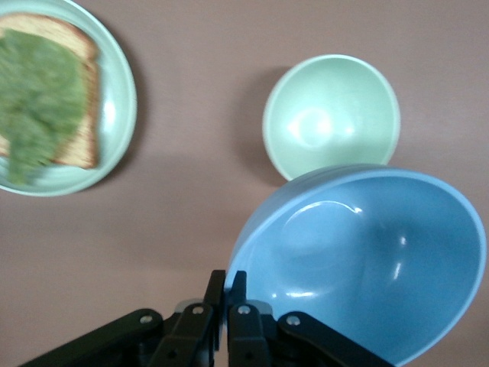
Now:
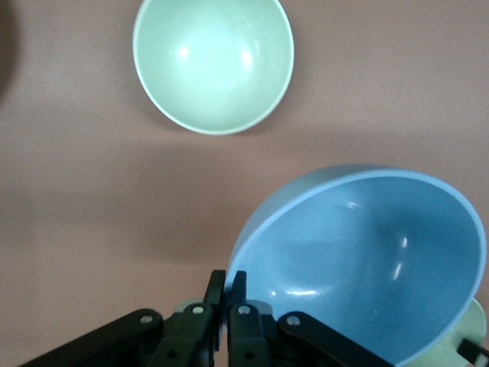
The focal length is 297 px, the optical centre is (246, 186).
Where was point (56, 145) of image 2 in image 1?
[171, 201]
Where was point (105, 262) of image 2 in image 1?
hidden
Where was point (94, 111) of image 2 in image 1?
[206, 170]
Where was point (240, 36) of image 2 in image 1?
[338, 104]
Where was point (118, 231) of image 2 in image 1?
hidden
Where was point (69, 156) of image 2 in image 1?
[181, 210]
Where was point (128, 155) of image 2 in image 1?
[233, 207]
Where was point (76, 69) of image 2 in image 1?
[193, 135]
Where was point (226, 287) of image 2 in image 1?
on the gripper
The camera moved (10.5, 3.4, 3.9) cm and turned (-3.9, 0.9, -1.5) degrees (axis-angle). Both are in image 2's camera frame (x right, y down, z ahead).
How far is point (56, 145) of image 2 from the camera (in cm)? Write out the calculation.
Match in image 1: (171, 201)
Lens distortion: small
Without the rotation = (171, 201) rotated by (3.9, -0.9, 1.5) degrees = (166, 179)
Disparity in x = 166 - 56 = 110 px
Pixels from centre = 166 - 246 = -80 px
Depth = (focal length · move right - pixels from centre · move ahead) / disparity = (297 · 10.5 - (-80) · 3.9) / 110 = (3118.5 - (-312)) / 110 = 3430.5 / 110 = 31.2 cm
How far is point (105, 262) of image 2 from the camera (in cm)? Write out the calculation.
Match in image 1: hidden, so can't triangulate
Depth by eye ≈ 34.5 cm
